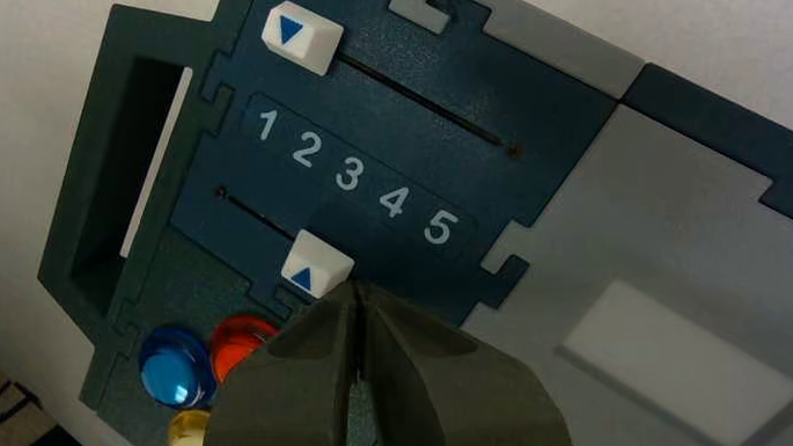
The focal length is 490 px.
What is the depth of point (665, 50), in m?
0.182
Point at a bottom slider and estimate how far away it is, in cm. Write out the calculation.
Pixel: (315, 263)
Edges: (302, 289), (329, 244)
Size in the image = √((329 − 302)² + (289 − 244)²) = 52 px
Real size ≈ 1.6 cm
Distance from the camera = focal length × real size / size in the image = 490 × 1.6 / 52 = 15.1 cm
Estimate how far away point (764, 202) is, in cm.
11.2
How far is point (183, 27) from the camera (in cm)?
15.2
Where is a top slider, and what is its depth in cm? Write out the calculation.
Pixel: (301, 38)
Edges: (266, 20), (333, 51)
Size in the image = √((333 − 266)² + (51 − 20)²) = 74 px
Real size ≈ 1.9 cm
Distance from the camera = focal length × real size / size in the image = 490 × 1.9 / 74 = 12.6 cm
